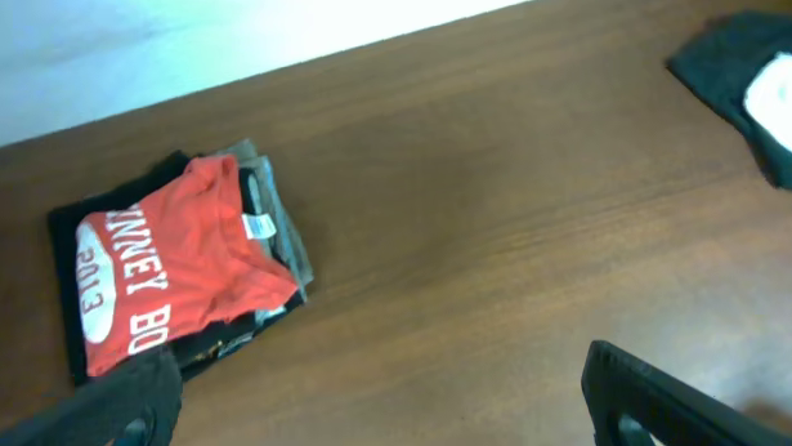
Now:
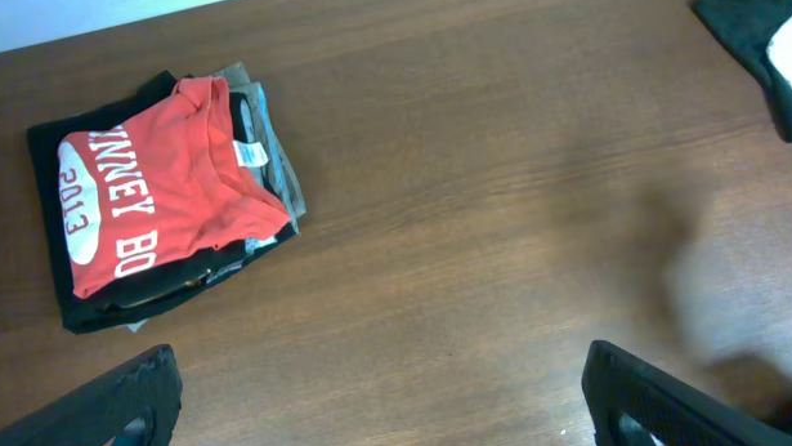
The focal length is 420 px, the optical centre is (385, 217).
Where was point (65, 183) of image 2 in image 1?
[82, 263]
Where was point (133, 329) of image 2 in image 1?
hidden
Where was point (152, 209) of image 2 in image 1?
[165, 284]
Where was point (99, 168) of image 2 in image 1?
[115, 246]
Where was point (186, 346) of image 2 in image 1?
[198, 421]
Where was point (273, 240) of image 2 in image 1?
[282, 309]
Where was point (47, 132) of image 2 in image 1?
[66, 214]
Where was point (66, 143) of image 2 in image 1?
[84, 224]
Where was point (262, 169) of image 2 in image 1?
[270, 240]
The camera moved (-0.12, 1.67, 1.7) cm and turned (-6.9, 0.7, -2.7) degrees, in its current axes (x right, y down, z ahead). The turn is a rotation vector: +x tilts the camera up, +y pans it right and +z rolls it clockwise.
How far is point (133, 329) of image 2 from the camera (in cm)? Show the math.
Match in image 1: hidden, so can't triangulate
Estimated depth ≈ 49.7 cm
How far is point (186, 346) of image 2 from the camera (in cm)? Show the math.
Match in image 1: (198, 421)
Lens distortion: small
Without the rotation = (198, 421) rotated by (6.9, -0.7, 2.7) degrees = (193, 354)
Parallax in y = 354 − 346 = 8 px, too small to triangulate
Estimated depth ≈ 49.3 cm
